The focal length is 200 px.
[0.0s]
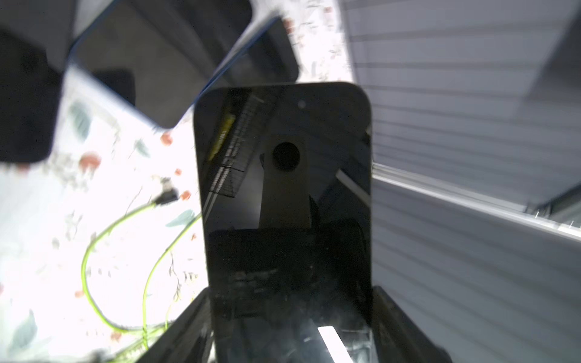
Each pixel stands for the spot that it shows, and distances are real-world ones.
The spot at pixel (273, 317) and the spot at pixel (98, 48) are 181 millimeters apart.
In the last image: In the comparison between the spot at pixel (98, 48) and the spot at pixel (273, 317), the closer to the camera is the spot at pixel (273, 317).
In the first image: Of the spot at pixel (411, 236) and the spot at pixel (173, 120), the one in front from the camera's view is the spot at pixel (173, 120).
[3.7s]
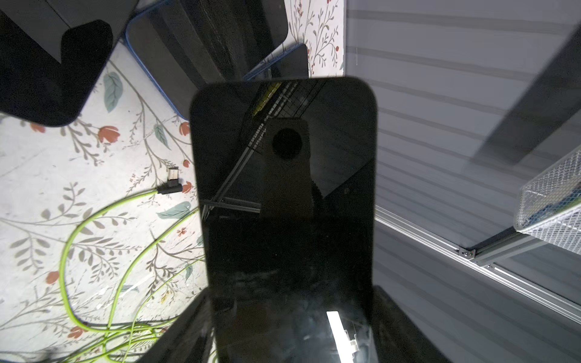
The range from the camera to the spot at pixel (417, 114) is 417 millimeters.
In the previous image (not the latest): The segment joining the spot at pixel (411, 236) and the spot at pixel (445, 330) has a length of 233 millimeters.
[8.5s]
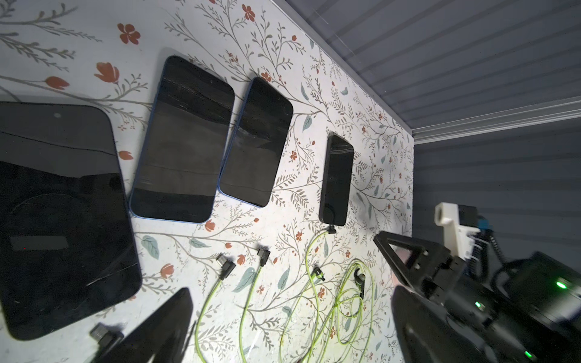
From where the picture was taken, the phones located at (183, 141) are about 199 millimeters away.
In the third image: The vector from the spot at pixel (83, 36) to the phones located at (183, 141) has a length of 100 millimeters.
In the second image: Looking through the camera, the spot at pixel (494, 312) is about 580 millimeters away.
